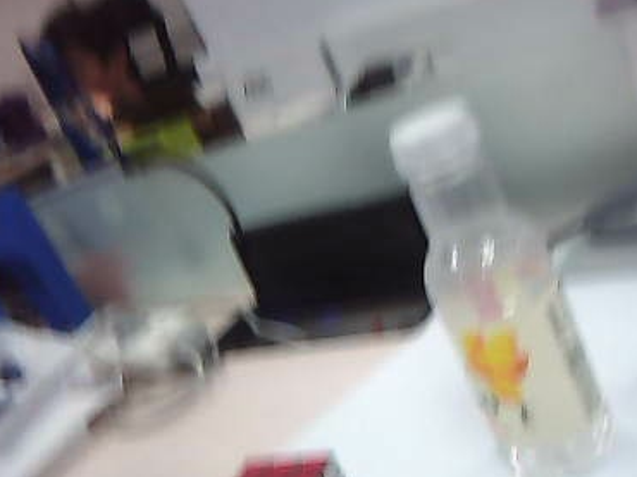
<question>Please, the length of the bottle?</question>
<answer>roughly 198 millimeters</answer>
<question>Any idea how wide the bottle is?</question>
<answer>roughly 60 millimeters</answer>
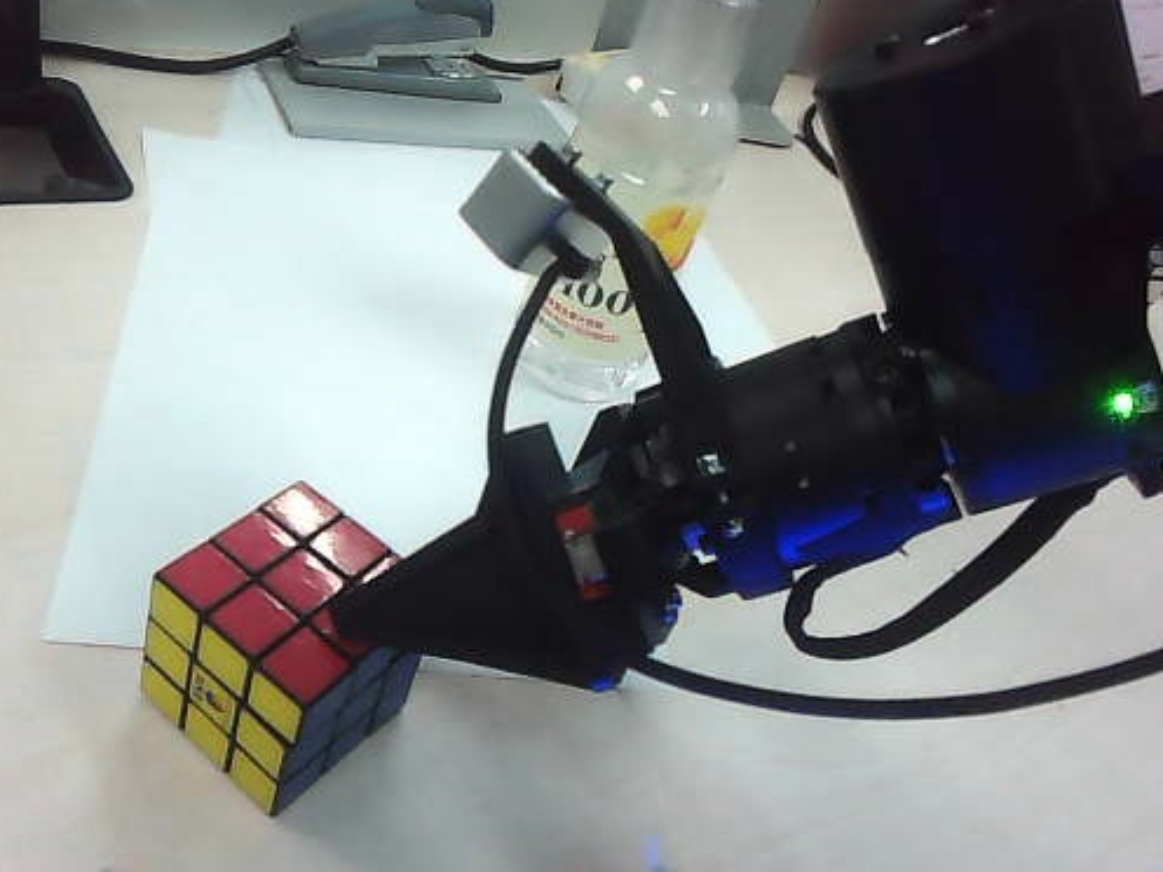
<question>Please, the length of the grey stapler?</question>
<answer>roughly 113 millimeters</answer>
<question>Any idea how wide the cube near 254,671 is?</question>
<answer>roughly 79 millimeters</answer>
